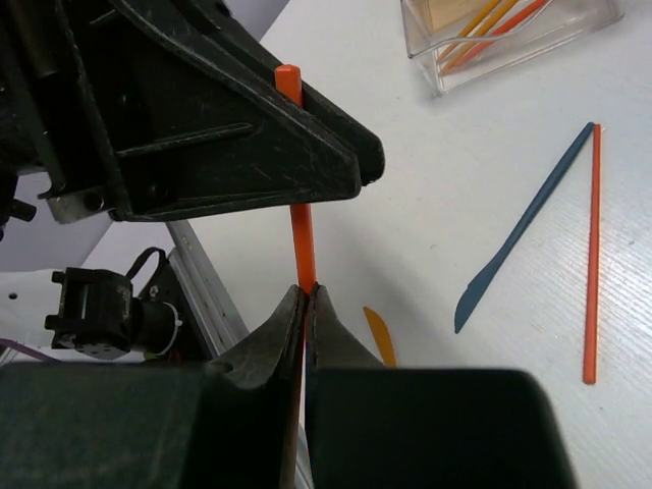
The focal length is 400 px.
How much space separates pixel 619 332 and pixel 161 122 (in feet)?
0.953

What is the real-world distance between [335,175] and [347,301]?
10.79 inches

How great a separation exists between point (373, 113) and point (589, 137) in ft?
0.687

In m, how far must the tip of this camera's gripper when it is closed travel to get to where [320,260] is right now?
0.266

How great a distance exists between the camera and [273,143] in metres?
0.120

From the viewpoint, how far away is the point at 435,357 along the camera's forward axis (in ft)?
1.045

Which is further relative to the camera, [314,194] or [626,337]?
[626,337]

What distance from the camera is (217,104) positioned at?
12.3 centimetres

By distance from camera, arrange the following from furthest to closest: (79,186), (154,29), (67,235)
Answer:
1. (67,235)
2. (79,186)
3. (154,29)

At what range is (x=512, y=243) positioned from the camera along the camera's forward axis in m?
0.309

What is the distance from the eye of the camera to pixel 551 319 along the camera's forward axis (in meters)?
0.280

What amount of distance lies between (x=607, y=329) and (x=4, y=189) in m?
0.364

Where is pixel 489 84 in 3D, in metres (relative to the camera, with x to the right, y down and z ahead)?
(0.150, -0.153, 0.363)

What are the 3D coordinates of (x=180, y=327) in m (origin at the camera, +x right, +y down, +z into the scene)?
(-0.180, 0.095, 0.492)

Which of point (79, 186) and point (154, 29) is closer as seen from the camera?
point (154, 29)

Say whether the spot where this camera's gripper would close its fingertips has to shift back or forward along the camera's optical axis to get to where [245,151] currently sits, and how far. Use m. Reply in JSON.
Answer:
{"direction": "back", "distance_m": 0.024}

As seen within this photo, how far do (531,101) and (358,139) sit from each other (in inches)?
11.09

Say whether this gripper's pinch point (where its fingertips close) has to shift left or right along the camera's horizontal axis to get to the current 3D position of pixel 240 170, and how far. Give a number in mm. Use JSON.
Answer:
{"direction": "left", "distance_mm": 21}

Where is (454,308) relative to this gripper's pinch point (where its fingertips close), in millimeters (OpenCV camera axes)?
(110, 30, 172)

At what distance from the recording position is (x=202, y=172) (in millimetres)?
136

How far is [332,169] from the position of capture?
0.116m

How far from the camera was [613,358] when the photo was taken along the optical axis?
25.3cm

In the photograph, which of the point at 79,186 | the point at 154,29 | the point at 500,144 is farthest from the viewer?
the point at 500,144

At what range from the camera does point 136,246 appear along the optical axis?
24.85 inches

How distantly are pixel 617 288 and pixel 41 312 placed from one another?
476mm

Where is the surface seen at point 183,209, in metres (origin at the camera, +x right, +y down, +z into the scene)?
(-0.049, -0.014, 0.138)

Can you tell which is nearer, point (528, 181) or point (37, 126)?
point (37, 126)
